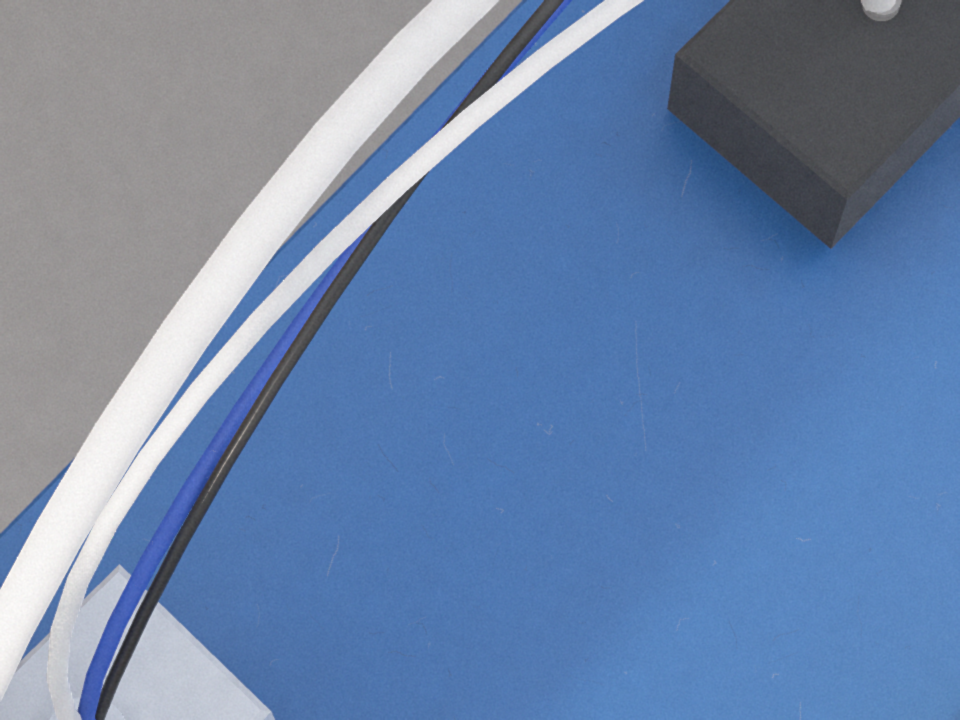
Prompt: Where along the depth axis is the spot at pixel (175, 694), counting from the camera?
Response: 77.6 centimetres

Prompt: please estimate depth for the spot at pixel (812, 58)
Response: 89.9 centimetres

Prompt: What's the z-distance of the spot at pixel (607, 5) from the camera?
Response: 66.9 centimetres

